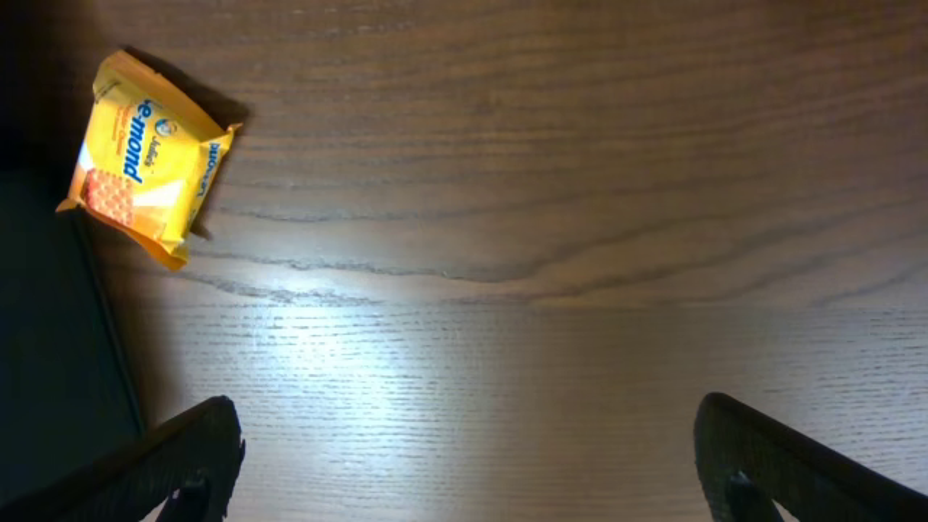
Please give the horizontal and the vertical move that line up the jaws with the crinkled yellow snack packet. A rough figure will do. Answer in a sentence. To center the crinkled yellow snack packet on the tool axis, the gripper moves 0.13 metres left and 0.03 metres up.
Project the fingertip-to-crinkled yellow snack packet vector onto the approach axis: how long is it? A rough figure will do. Answer in a sentence. Measured along the approach axis, the fingertips are short of the crinkled yellow snack packet by 0.13 metres.
